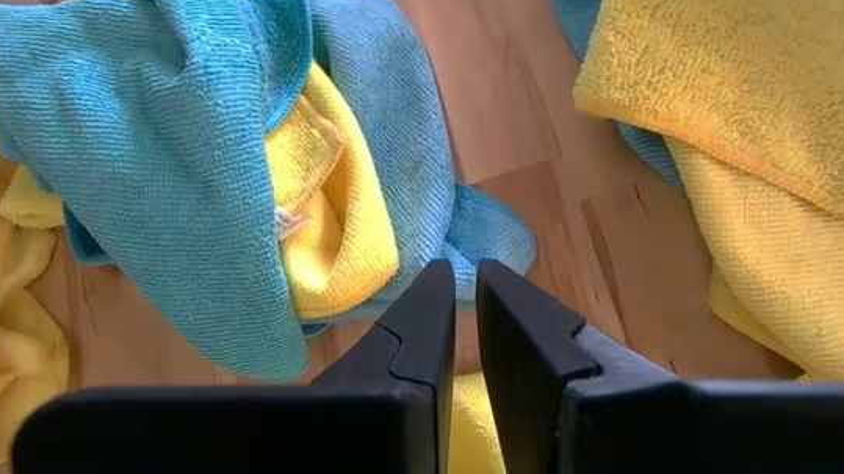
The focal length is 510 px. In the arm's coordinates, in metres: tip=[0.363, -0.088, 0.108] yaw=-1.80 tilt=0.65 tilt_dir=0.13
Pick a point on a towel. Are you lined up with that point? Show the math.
Towel: at (788, 146)
Spot straight below the gripper: (517, 299)
Gap right in the image ≈ 0.094 m
Gap up in the image ≈ 0.048 m
Image right, in the arm's axes = (cos(yaw), sin(yaw)) = (cos(-1.80), sin(-1.80)) = (-0.227, -0.974)
Image up, in the arm's axes = (-sin(yaw), cos(yaw)) = (0.974, -0.227)
Move = gap right × image right + gap up × image up = 0.094 × (-0.227, -0.974) + 0.048 × (0.974, -0.227) = (0.025, -0.102) m
Goal = tip + move = (0.363, -0.088) + (0.025, -0.102) = (0.388, -0.190) m
Distance to move = √(0.025² + (-0.102)²) = 0.105 m
Lined up (within 0.02 m)? 0.105 ≥ 0.02, so no
